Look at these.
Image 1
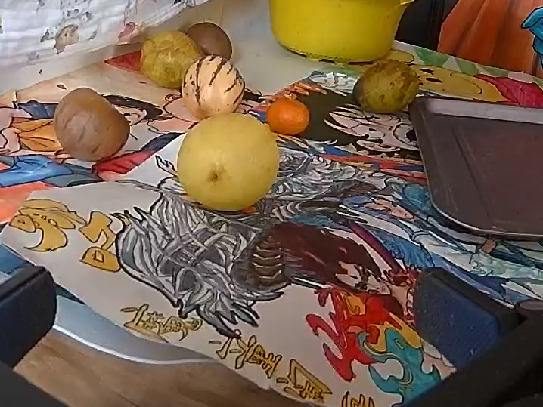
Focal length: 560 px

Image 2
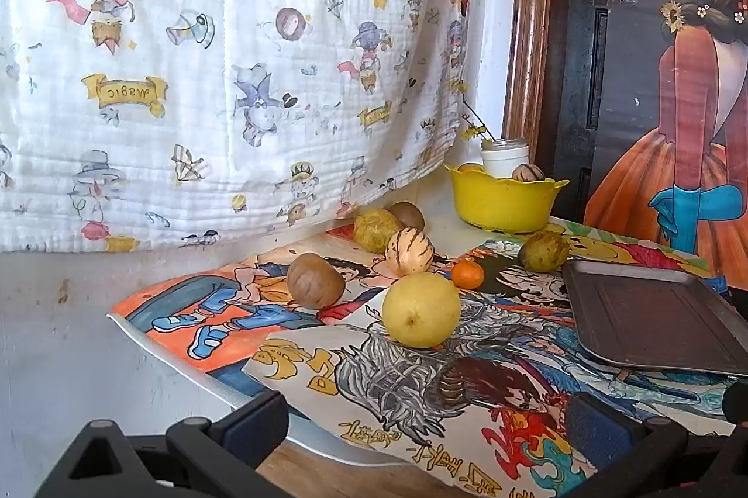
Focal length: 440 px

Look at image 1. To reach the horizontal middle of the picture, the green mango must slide left.
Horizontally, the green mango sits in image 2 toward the right.
